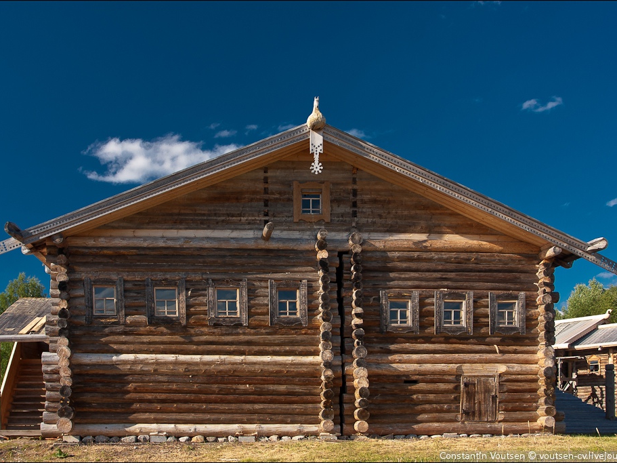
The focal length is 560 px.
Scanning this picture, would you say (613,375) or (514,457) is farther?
(613,375)

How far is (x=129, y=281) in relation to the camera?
14332mm

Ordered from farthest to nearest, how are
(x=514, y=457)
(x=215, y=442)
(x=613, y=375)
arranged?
1. (x=613, y=375)
2. (x=215, y=442)
3. (x=514, y=457)

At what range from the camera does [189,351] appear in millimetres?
14302

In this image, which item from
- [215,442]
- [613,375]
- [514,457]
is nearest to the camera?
[514,457]

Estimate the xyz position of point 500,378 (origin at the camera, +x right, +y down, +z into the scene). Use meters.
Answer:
(5.10, 3.91, 14.88)

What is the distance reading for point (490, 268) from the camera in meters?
15.2

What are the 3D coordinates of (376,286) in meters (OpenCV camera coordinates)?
(1.80, 1.44, 14.76)

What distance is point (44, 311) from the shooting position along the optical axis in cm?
2037

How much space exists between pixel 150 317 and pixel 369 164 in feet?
22.7

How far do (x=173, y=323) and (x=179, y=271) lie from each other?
133 centimetres

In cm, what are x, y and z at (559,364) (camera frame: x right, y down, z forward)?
(1233, 651, 2746)

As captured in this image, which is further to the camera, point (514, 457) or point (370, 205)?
point (370, 205)

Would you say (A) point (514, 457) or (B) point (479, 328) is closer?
(A) point (514, 457)

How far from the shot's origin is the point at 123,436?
1395 centimetres

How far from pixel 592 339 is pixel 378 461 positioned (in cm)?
1828

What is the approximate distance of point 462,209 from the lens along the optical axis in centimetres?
1510

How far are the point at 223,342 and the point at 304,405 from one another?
102 inches

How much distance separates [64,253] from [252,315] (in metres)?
5.01

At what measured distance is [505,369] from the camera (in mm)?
14853

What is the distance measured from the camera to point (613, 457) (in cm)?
1195

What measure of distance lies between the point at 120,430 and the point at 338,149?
8959 mm

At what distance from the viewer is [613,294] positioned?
51007mm
